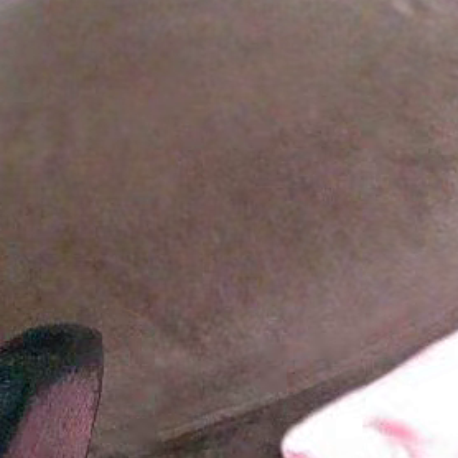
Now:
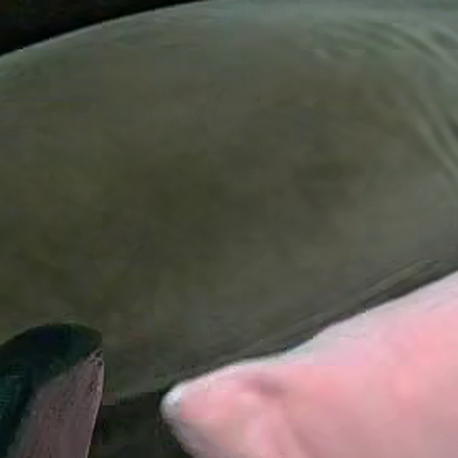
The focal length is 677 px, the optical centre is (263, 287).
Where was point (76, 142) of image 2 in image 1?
[140, 123]
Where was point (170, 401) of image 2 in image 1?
[293, 448]
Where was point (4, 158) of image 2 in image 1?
[60, 143]
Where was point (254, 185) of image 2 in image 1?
[348, 179]
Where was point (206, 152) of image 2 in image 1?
[290, 137]
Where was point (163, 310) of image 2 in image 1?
[261, 329]
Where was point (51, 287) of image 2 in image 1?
[137, 305]
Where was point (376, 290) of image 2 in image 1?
out of view
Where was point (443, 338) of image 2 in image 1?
out of view
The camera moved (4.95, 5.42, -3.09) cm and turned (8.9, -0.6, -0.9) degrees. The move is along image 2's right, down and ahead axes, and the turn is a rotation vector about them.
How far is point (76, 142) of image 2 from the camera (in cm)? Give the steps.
In image 1: (140, 123)
Lens distortion: small
Without the rotation = (140, 123) rotated by (-8.9, 0.6, 0.9) degrees = (152, 230)
Parallax in y = 230 - 142 = 88 px
Pixels from centre = 230 - 287 = -57 px
Depth = (focal length * move down - pixels from centre * move ahead) / parallax = (677 * 5.42 - (-57) * (-3.09)) / 88 = (3669.34 - 176.13) / 88 = 3493.21 / 88 = 39.7 cm
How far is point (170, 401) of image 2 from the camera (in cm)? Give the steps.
In image 1: (293, 448)
Lens distortion: small
Without the rotation = (293, 448) rotated by (-8.9, 0.6, 0.9) degrees = (298, 565)
Parallax in y = 565 - 401 = 164 px
Pixels from centre = 565 - 287 = 278 px
Depth = (focal length * move down - pixels from centre * move ahead) / parallax = (677 * 5.42 - 278 * (-3.09)) / 164 = (3669.34 - (-859.02)) / 164 = 4528.36 / 164 = 27.6 cm
